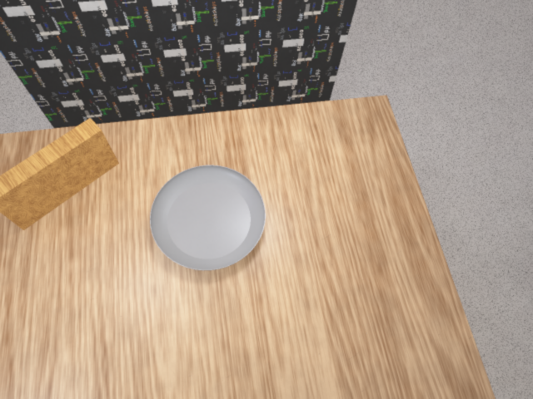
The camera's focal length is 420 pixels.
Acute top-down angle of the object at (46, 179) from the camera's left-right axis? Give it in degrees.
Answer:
44
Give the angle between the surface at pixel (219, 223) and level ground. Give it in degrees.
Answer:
0
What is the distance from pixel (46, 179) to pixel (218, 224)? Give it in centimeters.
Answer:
34
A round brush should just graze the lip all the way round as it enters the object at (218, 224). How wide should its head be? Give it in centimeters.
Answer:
23
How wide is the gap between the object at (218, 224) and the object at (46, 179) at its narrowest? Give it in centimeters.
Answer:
13
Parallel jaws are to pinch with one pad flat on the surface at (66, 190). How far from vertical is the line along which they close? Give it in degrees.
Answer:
90
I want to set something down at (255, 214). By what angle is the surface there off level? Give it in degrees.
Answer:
28
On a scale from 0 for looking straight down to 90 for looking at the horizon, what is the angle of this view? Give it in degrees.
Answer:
26
